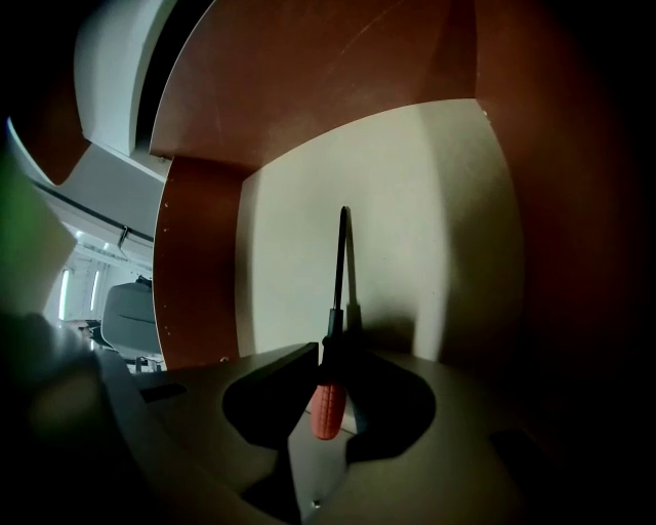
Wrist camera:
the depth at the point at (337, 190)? 10.7 centimetres
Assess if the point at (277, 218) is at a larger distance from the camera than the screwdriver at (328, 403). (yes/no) yes
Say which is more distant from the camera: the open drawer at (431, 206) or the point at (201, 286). the point at (201, 286)
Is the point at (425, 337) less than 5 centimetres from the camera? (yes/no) no
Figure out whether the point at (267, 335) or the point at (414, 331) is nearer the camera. the point at (414, 331)
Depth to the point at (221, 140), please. 10.9 centimetres
